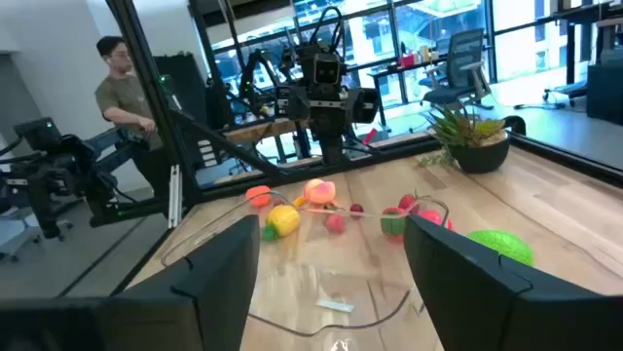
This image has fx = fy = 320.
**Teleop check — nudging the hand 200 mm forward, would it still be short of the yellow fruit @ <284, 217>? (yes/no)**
yes

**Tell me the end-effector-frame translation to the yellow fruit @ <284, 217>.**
You'd move 5.1 cm to the left, 18.7 cm down and 35.6 cm forward.

